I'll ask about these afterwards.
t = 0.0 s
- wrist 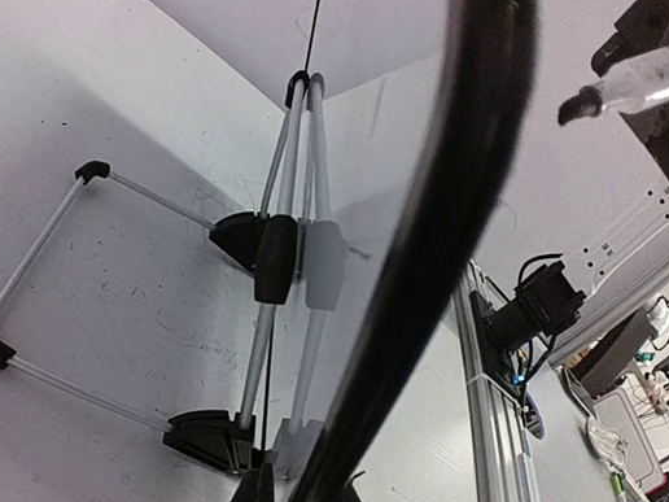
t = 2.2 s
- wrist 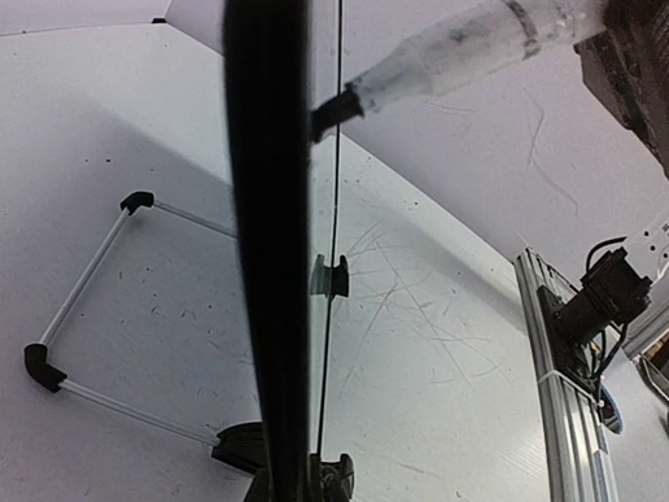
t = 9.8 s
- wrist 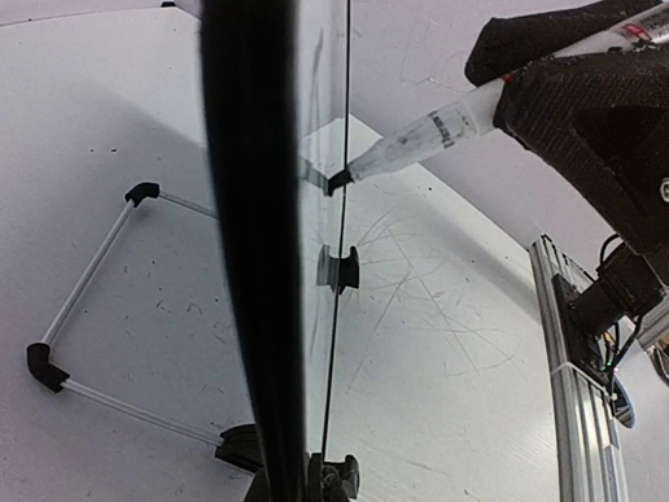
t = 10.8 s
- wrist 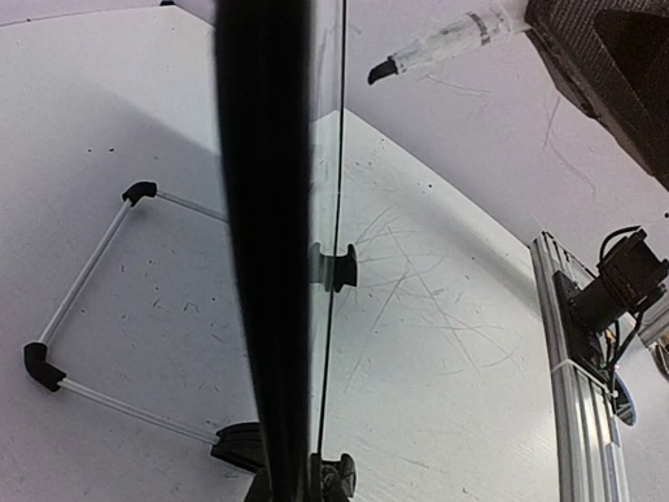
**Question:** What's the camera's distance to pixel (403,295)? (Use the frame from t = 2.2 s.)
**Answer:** 41.0cm

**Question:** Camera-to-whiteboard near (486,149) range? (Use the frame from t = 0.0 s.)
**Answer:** 3.2cm

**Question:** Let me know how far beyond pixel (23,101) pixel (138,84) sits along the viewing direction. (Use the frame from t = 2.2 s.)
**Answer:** 13.0cm

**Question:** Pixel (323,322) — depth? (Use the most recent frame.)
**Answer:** 30.0cm

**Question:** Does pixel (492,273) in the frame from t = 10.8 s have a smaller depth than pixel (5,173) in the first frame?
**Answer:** no

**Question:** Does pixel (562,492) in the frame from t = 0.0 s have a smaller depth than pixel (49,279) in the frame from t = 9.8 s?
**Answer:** no

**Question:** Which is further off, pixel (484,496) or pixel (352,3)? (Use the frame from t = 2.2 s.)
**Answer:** pixel (352,3)

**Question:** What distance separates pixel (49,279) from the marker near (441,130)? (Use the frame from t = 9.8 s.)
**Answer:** 21.4cm

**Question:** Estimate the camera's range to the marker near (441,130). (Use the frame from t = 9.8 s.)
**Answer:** 9.1cm

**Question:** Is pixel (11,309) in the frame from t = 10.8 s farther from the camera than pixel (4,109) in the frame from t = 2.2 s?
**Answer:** no

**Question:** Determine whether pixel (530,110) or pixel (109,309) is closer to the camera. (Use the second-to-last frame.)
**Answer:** pixel (530,110)

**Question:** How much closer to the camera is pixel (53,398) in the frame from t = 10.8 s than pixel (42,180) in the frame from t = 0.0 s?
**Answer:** 6.3cm

